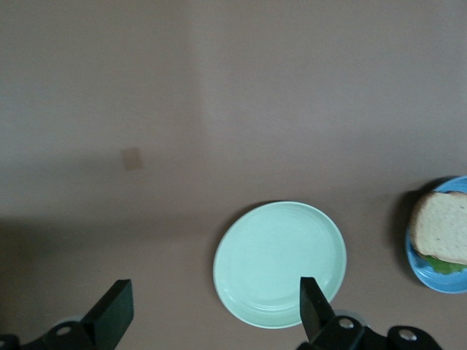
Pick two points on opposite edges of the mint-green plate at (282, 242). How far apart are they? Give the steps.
Real size: about 20.1 cm
Edges: (223, 304), (333, 223)
Size in the image = sqrt((333 - 223)^2 + (304 - 223)^2) = 137 px
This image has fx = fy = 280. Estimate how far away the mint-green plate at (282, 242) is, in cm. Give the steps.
Depth = focal length * real size / size in the image = 280 * 20.1 / 137 = 41.1 cm
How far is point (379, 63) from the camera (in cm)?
41.3
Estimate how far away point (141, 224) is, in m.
0.399
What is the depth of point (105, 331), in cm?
11.8
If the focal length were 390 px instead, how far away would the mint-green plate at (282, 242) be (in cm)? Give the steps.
Depth = focal length * real size / size in the image = 390 * 20.1 / 137 = 57.2 cm
